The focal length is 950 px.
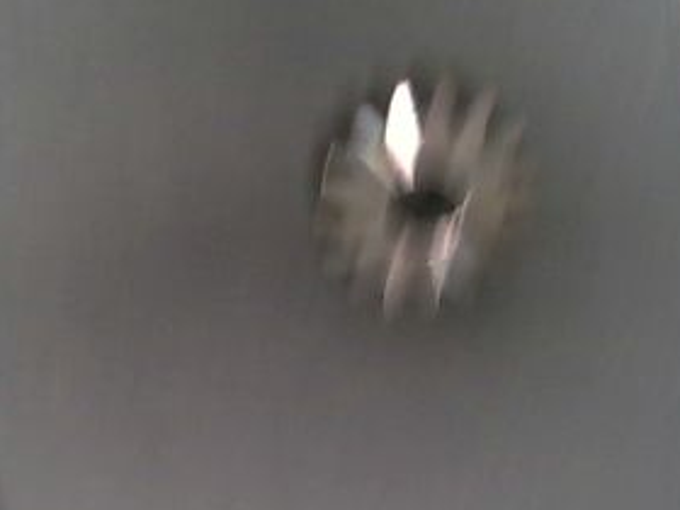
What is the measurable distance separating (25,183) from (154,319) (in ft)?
0.14

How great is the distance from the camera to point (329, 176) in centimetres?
20.1

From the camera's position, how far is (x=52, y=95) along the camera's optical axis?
18.7 cm

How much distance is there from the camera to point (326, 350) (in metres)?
0.22

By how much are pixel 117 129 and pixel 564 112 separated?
3.64 inches

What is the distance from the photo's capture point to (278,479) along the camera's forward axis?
23.2 cm

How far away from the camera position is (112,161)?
194 millimetres

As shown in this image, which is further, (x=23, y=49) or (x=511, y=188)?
(x=511, y=188)

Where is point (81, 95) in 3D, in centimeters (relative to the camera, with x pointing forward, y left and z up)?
(18.7, 5.2, 3.2)

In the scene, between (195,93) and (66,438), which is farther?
(66,438)

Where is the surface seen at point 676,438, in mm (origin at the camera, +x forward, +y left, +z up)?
(241, -84, -46)

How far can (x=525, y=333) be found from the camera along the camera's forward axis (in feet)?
0.73

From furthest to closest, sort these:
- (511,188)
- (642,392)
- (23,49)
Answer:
(642,392), (511,188), (23,49)

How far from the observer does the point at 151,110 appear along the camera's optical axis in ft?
0.62

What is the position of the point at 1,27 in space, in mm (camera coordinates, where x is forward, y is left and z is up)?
(180, 66, 44)

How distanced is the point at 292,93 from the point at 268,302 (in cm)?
4.7

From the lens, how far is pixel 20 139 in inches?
7.46

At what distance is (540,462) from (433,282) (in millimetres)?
60

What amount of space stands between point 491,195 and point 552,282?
0.089 ft

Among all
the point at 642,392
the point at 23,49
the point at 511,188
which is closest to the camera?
the point at 23,49

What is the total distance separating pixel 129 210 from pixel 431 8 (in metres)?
0.07

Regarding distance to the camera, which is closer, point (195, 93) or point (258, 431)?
point (195, 93)

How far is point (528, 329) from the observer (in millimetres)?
223
